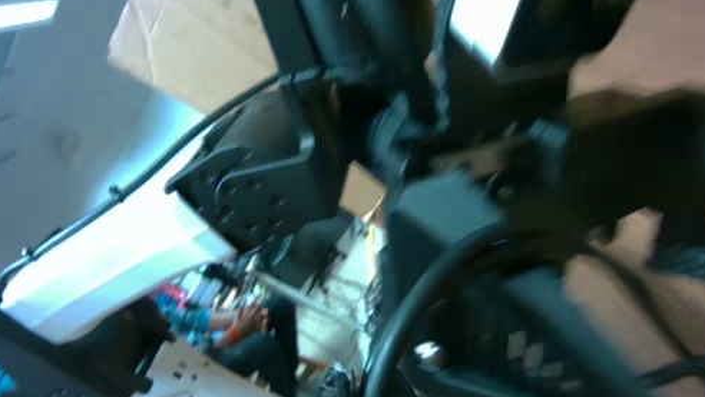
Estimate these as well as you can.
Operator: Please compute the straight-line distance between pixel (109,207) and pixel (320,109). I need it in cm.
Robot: Around 15.5 centimetres.
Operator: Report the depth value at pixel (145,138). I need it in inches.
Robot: The depth is 145.2 inches.
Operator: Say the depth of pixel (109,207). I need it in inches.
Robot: Close to 11.2 inches.
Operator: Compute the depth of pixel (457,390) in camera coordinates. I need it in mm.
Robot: Pixel (457,390) sits about 116 millimetres away.
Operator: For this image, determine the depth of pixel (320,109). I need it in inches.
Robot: Close to 8.4 inches.
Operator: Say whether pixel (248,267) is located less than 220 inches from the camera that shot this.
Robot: yes
